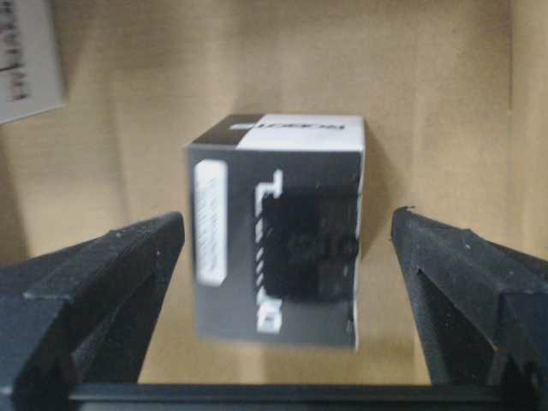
- Give me the depth of the point at (221, 18). In mm, please. A rough figure will do. Write numbers in words.
- One hundred ninety-two millimetres
- Give me the depth of the point at (189, 327). In mm, please. A rough figure will do. Write numbers in words.
- Two hundred twenty-eight millimetres
- Give me the depth of the point at (256, 17). In mm, please. A rough figure will do. Write numbers in words.
- One hundred ninety millimetres
- Give me the depth of the point at (164, 41). In mm, please. A rough figure will do. Write numbers in words.
- One hundred ninety-seven millimetres
- Give me the depth of the point at (148, 115). In mm, please. A rough figure will do. Write numbers in words.
- Two hundred five millimetres
